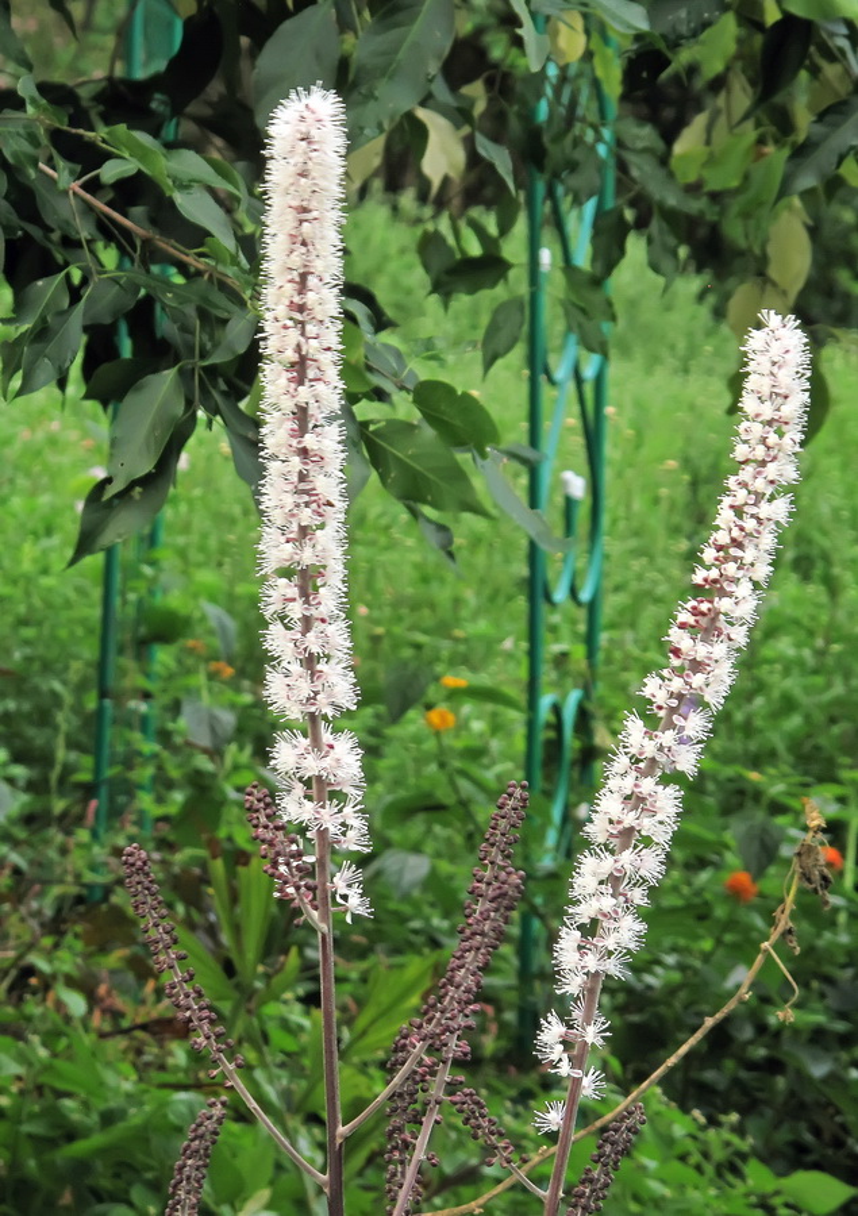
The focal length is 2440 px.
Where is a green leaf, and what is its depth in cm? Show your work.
Pixel: (129, 501)
Edges: (69, 565), (195, 415)
Size in the image = sqrt((195 - 69)^2 + (565 - 415)^2) = 196 px
Actual size: about 9.7 cm
Depth = focal length * actual size / size in the image = 2440 * 9.7 / 196 = 120.8 cm
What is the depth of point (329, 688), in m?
0.987
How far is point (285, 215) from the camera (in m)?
0.948
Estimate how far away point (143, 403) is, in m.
1.162
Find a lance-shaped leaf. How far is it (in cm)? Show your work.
Pixel: (143, 427)
Edges: (108, 497), (173, 368)
Size in the image = sqrt((173 - 108)^2 + (497 - 368)^2) = 144 px
Actual size: about 6.9 cm
Depth = focal length * actual size / size in the image = 2440 * 6.9 / 144 = 116.9 cm
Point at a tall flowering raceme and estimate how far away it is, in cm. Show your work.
Pixel: (307, 487)
Edges: (300, 95), (347, 912)
Size in the image = sqrt((347 - 300)^2 + (912 - 95)^2) = 818 px
Actual size: about 32.5 cm
Depth = focal length * actual size / size in the image = 2440 * 32.5 / 818 = 96.9 cm
